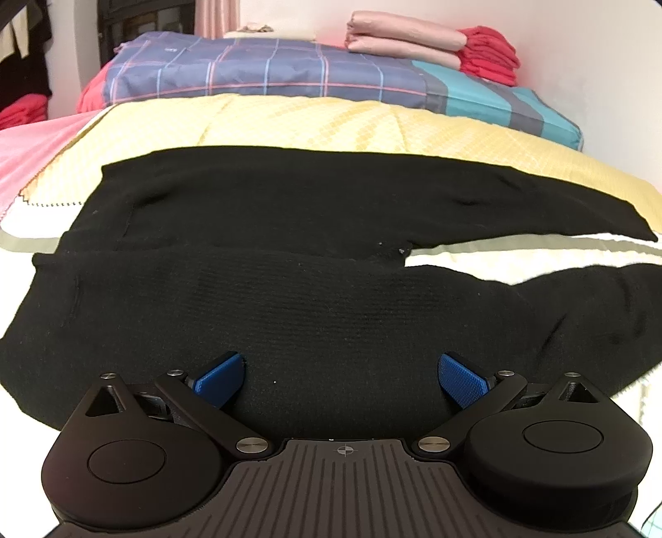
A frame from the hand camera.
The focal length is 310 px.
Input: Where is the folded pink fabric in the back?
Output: It is next to the red folded fabric, on top of the blue bedding.
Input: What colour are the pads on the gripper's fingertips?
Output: The pads are blue.
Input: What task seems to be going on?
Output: The gripper seems to be about to fold a piece of clothing laid out flat.
Input: I want to know how far the spot at pixel (374, 218) is from the camera. Report lengths in millimetres.
Output: 239
Input: Need the closer of the spot at pixel (441, 83) and the black pants at (331, 298) to the camera.
Output: black pants at (331, 298)
